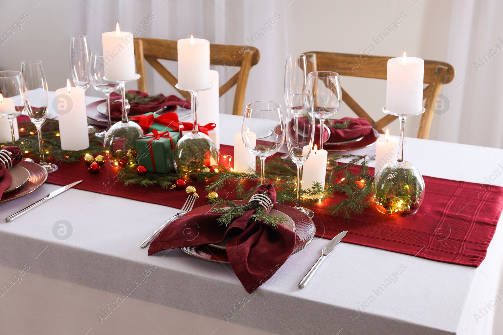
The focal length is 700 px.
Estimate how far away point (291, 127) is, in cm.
130.9
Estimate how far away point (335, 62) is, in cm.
226.2
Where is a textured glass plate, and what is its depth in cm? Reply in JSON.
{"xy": [221, 254], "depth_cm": 120.5}
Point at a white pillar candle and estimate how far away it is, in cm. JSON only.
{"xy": [210, 107], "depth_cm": 168.2}
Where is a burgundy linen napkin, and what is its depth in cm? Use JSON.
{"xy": [242, 248], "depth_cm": 117.6}
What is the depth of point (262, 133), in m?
1.289
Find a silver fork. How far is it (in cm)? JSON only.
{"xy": [175, 217], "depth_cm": 135.7}
